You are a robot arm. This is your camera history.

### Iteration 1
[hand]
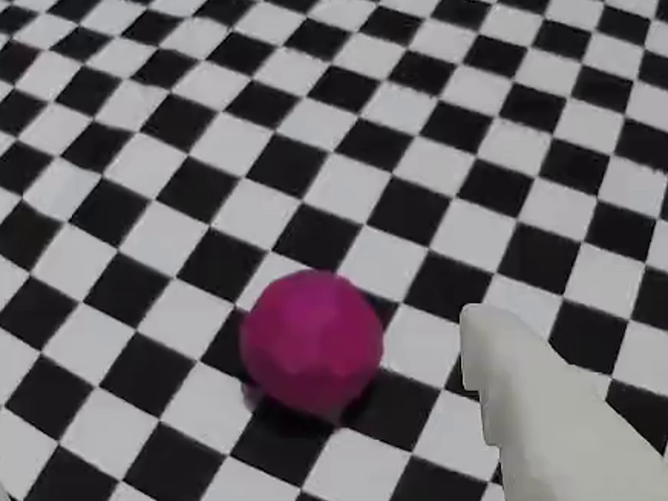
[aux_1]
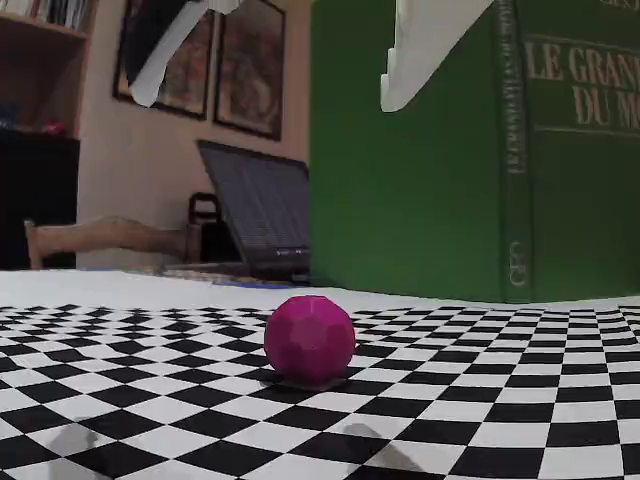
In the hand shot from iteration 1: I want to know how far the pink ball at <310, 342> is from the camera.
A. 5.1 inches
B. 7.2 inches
B

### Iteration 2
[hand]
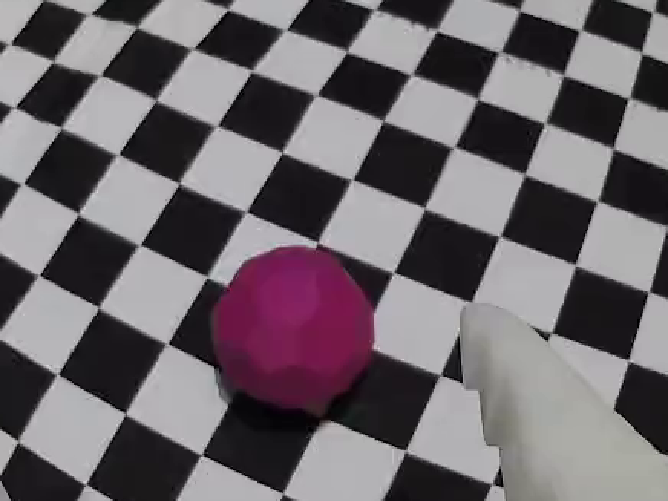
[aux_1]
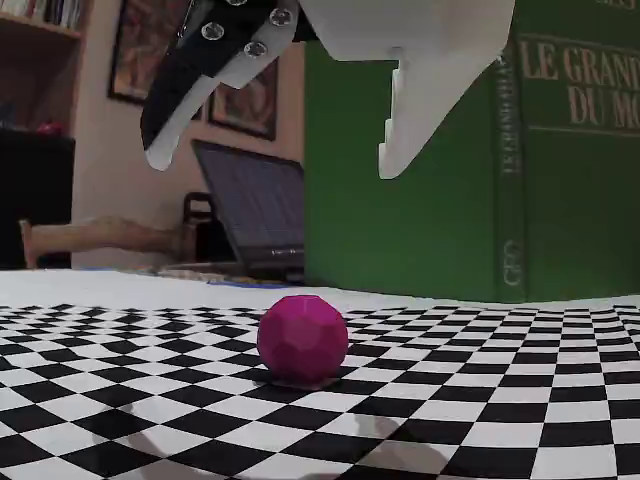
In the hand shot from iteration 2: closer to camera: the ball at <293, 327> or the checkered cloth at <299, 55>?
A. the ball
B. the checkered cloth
A
